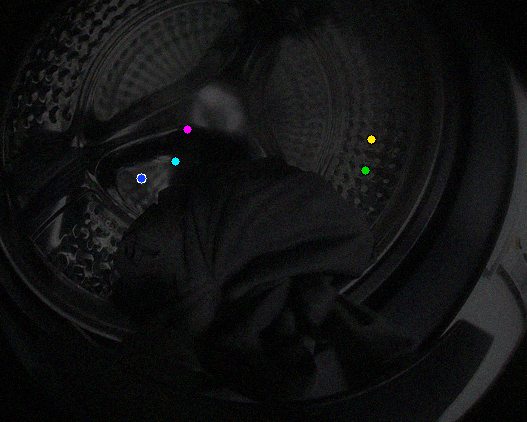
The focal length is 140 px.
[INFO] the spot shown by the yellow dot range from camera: 0.202 m
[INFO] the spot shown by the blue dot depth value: 0.194 m
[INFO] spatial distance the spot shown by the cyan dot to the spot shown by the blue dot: 0.074 m
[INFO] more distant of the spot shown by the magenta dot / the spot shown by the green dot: the spot shown by the green dot
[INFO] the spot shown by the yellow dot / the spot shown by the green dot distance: 0.058 m
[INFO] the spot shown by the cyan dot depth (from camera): 0.191 m
